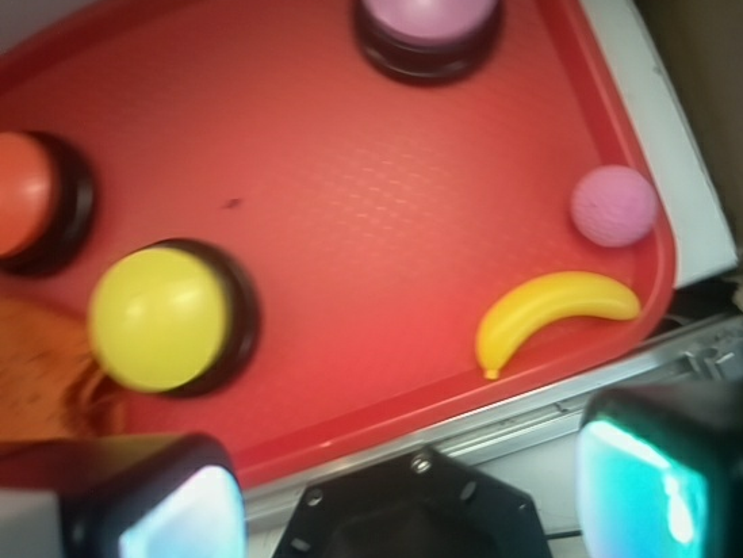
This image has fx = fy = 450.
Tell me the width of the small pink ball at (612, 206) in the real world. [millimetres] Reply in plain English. The small pink ball at (612, 206) has a width of 43mm.
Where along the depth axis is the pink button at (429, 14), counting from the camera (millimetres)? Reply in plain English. The range from the camera to the pink button at (429, 14) is 218mm.
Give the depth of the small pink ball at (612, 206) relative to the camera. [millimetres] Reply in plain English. The distance between the lens and the small pink ball at (612, 206) is 218mm.
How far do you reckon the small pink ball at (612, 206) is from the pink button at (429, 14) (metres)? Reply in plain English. Measured in 3D, the distance from the small pink ball at (612, 206) to the pink button at (429, 14) is 0.133m.
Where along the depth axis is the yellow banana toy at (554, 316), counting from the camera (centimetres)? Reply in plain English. Seen from the camera, the yellow banana toy at (554, 316) lies at a depth of 22.8cm.
